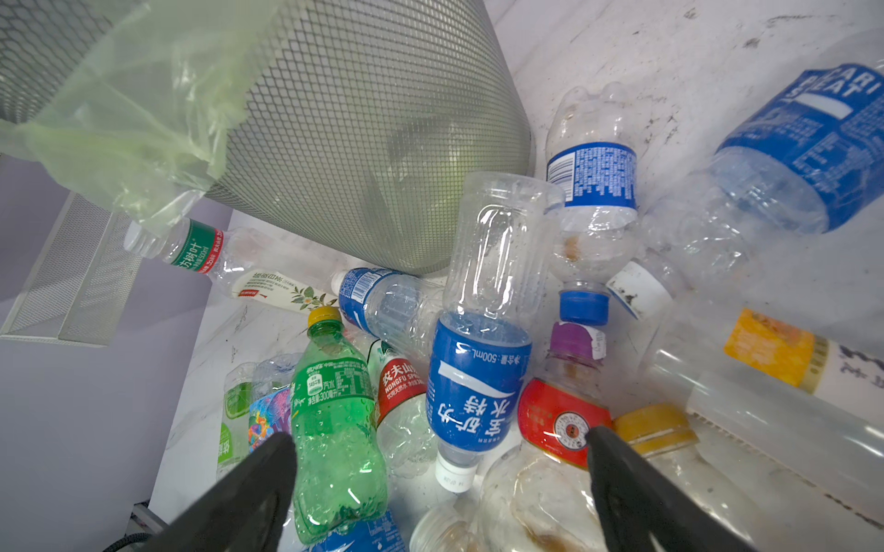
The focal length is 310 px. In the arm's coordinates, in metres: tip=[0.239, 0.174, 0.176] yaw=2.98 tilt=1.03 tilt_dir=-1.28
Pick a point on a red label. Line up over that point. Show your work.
Red label: pixel (557, 418)
Where the gripper would land: (548, 429)
Error right in the picture ≈ 0.005 m
Error up in the picture ≈ 0.005 m
Picture right, in the arm's axes = (cos(yaw), sin(yaw)) = (cos(2.98), sin(2.98)) = (-0.987, 0.161)
Picture up, in the arm's axes = (-sin(yaw), cos(yaw)) = (-0.161, -0.987)
Move = error right * picture right + error up * picture up = 0.005 * (-0.987, 0.161) + 0.005 * (-0.161, -0.987) = (-0.006, -0.004) m
Goal = tip + move = (0.239, 0.174) + (-0.006, -0.004) = (0.233, 0.170) m
Distance to move = sqrt((-0.006)^2 + (-0.004)^2) = 0.007 m
Lined up to begin with (within 0.02 m)? 0.007 < 0.02, so yes
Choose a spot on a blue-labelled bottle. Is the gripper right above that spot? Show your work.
Blue-labelled bottle: pixel (511, 208)
Where the gripper would land: (548, 429)
Error right in the picture ≈ 0.008 m, ignoring height (the point only appears left of the landing spot because of the viewpoint)
Error up in the picture ≈ 0.114 m
Picture right, in the arm's axes = (cos(yaw), sin(yaw)) = (cos(2.98), sin(2.98)) = (-0.987, 0.161)
Picture up, in the arm's axes = (-sin(yaw), cos(yaw)) = (-0.161, -0.987)
Move = error right * picture right + error up * picture up = 0.008 * (-0.987, 0.161) + 0.114 * (-0.161, -0.987) = (-0.026, -0.111) m
Goal = tip + move = (0.239, 0.174) + (-0.026, -0.111) = (0.213, 0.063) m
Distance to move = sqrt((-0.026)^2 + (-0.111)^2) = 0.114 m
Lined up (within 0.02 m)? 0.114 >= 0.02, so no
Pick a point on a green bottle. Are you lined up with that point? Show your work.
Green bottle: pixel (342, 470)
Where the gripper would land: (548, 429)
Error right in the picture ≈ -0.134 m
Error up in the picture ≈ -0.024 m
Picture right, in the arm's axes = (cos(yaw), sin(yaw)) = (cos(2.98), sin(2.98)) = (-0.987, 0.161)
Picture up, in the arm's axes = (-sin(yaw), cos(yaw)) = (-0.161, -0.987)
Move = error right * picture right + error up * picture up = -0.134 * (-0.987, 0.161) + (-0.024) * (-0.161, -0.987) = (0.136, 0.002) m
Goal = tip + move = (0.239, 0.174) + (0.136, 0.002) = (0.375, 0.176) m
Distance to move = sqrt(0.136^2 + 0.002^2) = 0.136 m
Lined up (within 0.02 m)? 0.136 >= 0.02, so no
